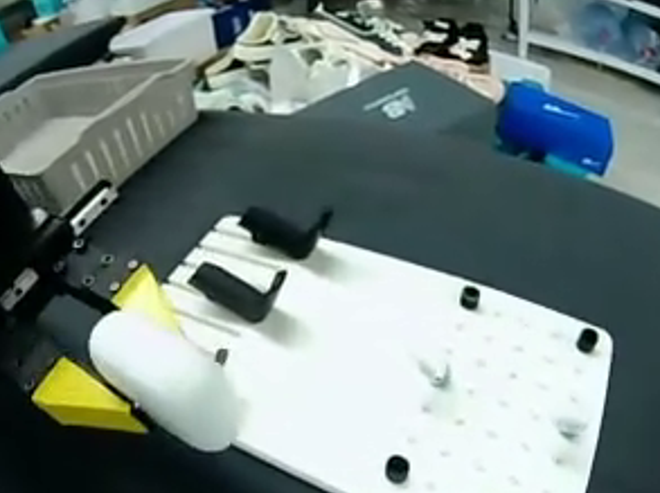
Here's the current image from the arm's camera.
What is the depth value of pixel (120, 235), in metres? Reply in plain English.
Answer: Roughly 0.393 m.
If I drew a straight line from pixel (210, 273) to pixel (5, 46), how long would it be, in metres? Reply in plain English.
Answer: About 2.008 m, straight-line.
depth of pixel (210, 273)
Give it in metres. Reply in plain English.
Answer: 0.292 m from the camera.
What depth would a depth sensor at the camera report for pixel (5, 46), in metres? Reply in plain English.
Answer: Around 1.564 m.
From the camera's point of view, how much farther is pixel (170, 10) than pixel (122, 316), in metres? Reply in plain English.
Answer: Close to 2.320 m.
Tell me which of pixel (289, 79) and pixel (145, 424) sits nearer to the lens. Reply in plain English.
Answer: Pixel (145, 424) is nearer the lens.
